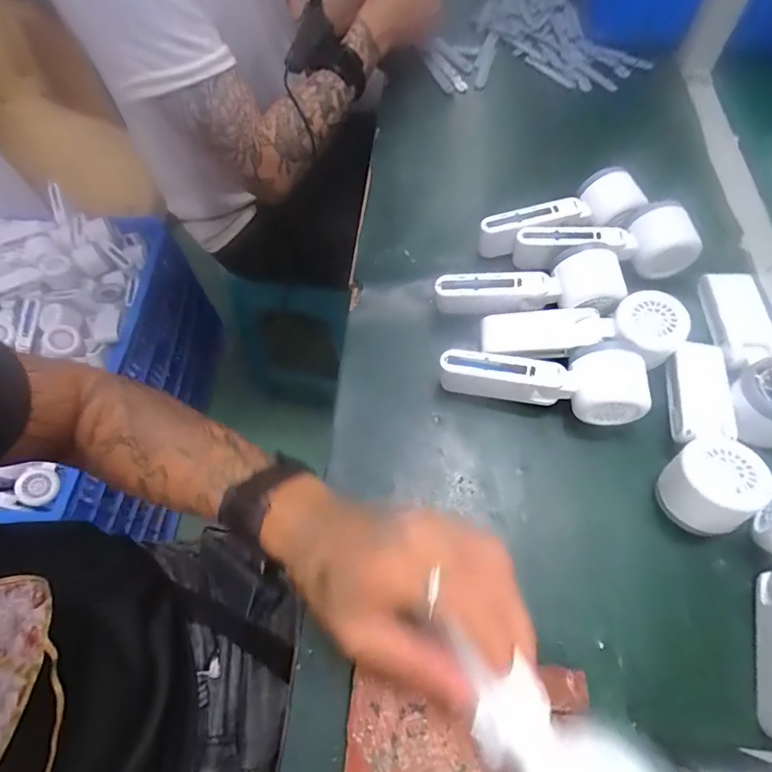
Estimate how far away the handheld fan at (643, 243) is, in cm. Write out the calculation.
Endpoints: (515, 266), (698, 232)
Physical size ≈ 18.1 cm
Size in pixels = √((698 - 515)² + (266 - 232)²) = 186 px
Focal length ≈ 460 px
Distance = focal length · physical size / size in pixels = 460 · 18.1 / 186 = 44.8 cm
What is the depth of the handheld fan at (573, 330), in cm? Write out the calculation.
Endpoints: (480, 330), (690, 330)
Physical size ≈ 18.8 cm
Size in pixels = 690 - 480 = 210 px
Distance = focal length · physical size / size in pixels = 460 · 18.8 / 210 = 41.2 cm
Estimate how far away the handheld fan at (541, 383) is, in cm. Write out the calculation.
Endpoints: (441, 387), (649, 387)
Physical size ≈ 17.8 cm
Size in pixels = 649 - 441 = 208 px
Distance = focal length · physical size / size in pixels = 460 · 17.8 / 208 = 39.4 cm
